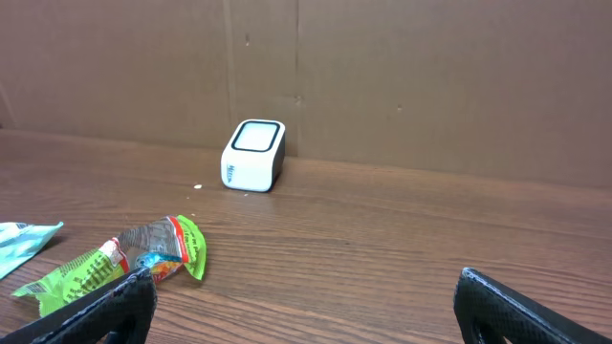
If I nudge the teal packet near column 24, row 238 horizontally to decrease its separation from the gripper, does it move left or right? Right
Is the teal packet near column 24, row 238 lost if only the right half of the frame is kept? Yes
